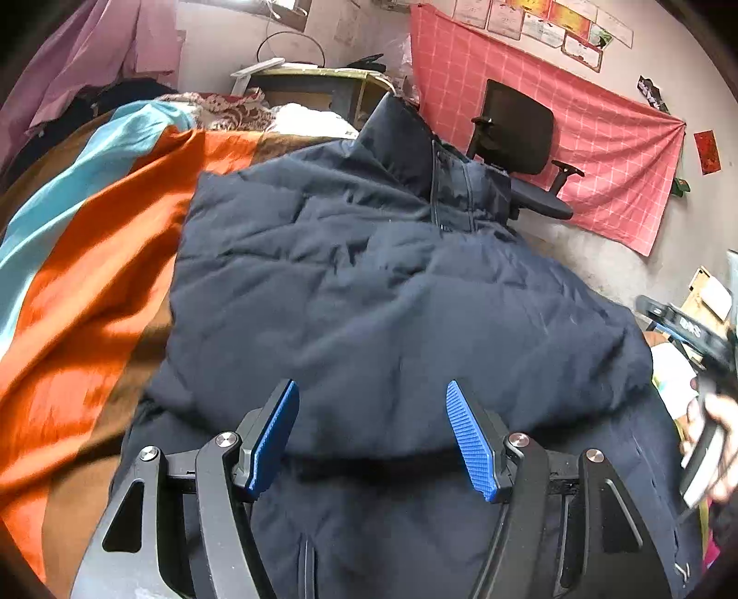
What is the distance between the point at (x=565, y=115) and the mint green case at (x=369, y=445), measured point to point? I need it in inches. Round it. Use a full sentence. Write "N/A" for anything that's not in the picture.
N/A

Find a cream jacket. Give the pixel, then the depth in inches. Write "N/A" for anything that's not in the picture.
N/A

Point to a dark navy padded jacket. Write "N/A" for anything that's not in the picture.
(x=369, y=286)

